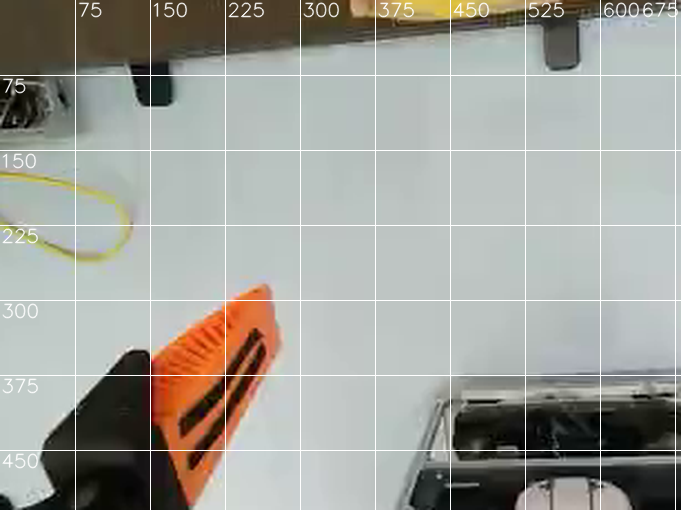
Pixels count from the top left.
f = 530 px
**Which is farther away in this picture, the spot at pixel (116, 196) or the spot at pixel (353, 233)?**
the spot at pixel (116, 196)

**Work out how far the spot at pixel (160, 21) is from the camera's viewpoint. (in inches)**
about 20.5 inches

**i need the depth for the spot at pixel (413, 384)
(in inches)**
about 48.4 inches

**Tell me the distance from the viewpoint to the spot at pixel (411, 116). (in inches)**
about 43.2 inches

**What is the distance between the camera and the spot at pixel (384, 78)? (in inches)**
about 43.2 inches

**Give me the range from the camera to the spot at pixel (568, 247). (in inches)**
about 40.9 inches

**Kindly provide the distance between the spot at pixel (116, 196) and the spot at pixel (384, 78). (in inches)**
about 26.9 inches

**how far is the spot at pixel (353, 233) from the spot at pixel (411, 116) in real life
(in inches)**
about 11.3 inches

